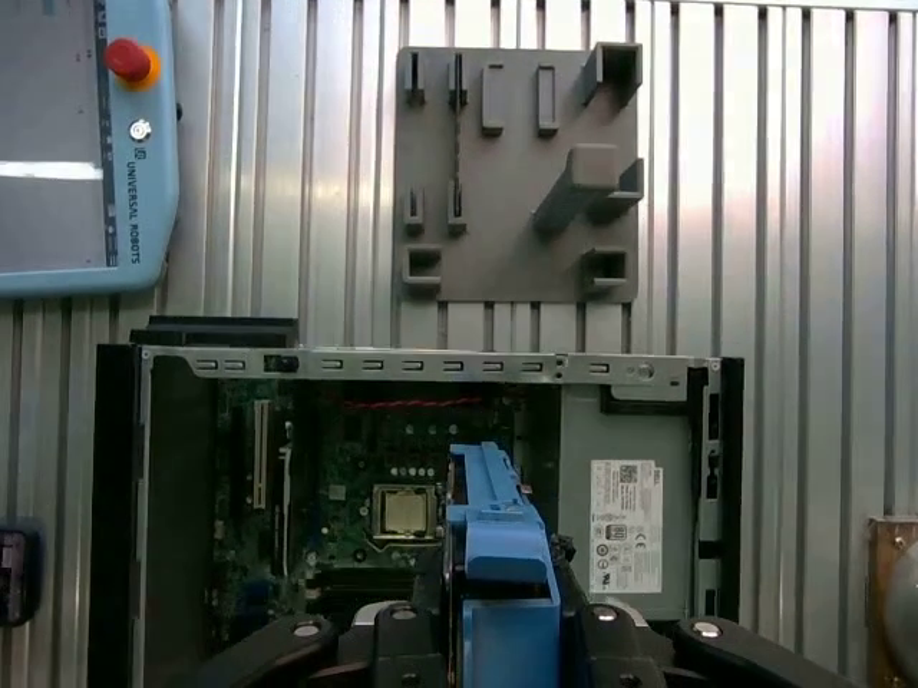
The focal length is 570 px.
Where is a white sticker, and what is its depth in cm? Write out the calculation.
Location: (631, 500)
Edge pixels: (625, 593), (627, 460)
Span in pixels = sqrt((627 - 625)^2 + (593 - 460)^2) = 133 px
Physical span ≈ 7.8 cm
Distance from the camera = focal length * physical span / span in pixels = 570 * 7.8 / 133 = 33.4 cm
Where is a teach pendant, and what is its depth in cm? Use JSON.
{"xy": [79, 144], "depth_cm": 44.4}
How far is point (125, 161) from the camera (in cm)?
43.8
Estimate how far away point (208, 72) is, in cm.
48.1
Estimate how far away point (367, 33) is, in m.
0.486
